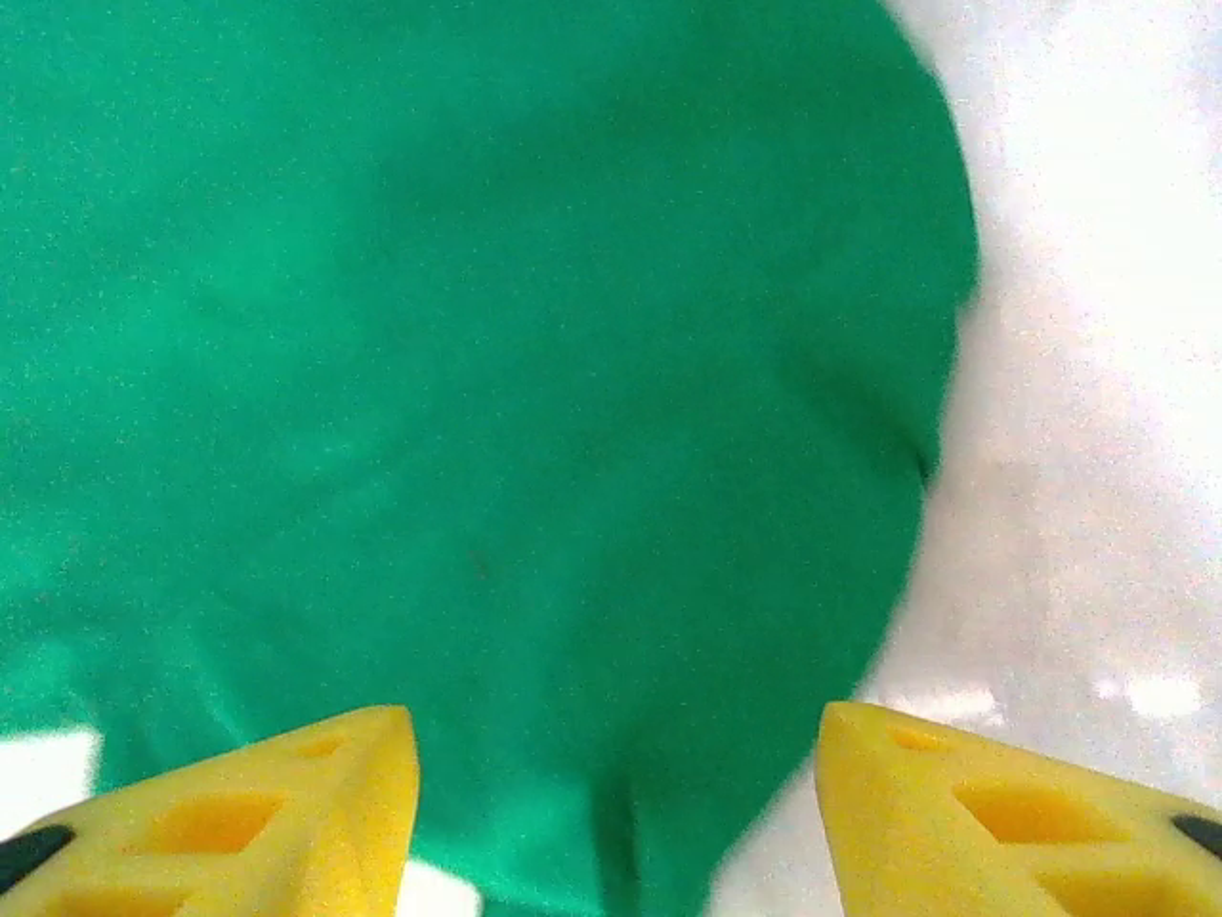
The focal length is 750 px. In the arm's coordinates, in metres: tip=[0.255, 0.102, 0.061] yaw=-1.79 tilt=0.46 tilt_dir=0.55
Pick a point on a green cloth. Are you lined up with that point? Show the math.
Green cloth: at (478, 362)
Going straight down, the gripper lands at: (697, 621)
Offset right in the picture ≈ -0.044 m
Offset up in the picture ≈ 0.047 m
Picture right, in the arm's axes = (cos(yaw), sin(yaw)) = (cos(-1.79), sin(-1.79)) = (-0.217, -0.976)
Picture up, in the arm's axes = (-sin(yaw), cos(yaw)) = (0.976, -0.217)
Move = offset right × picture right + offset up × picture up = -0.044 × (-0.217, -0.976) + 0.047 × (0.976, -0.217) = (0.055, 0.033) m
New position = tip + move = (0.255, 0.102) + (0.055, 0.033) = (0.310, 0.135) m
Length of the move = √(0.055² + 0.033²) = 0.064 m
Lined up (within 0.02 m)? 0.064 ≥ 0.02, so no
